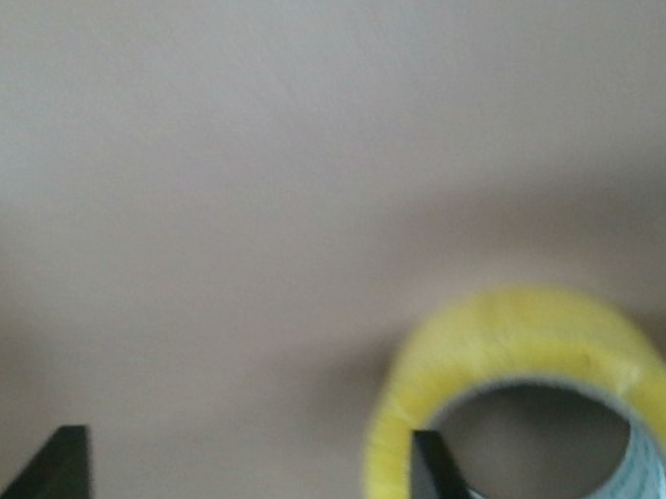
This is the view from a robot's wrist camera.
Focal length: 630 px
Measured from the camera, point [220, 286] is 26.8 cm away.
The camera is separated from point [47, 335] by 29.4 cm.
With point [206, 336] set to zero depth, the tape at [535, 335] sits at -9.1 cm.
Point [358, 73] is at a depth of 23.7 cm.
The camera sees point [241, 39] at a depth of 24.4 cm.
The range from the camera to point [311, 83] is 24.2 cm.
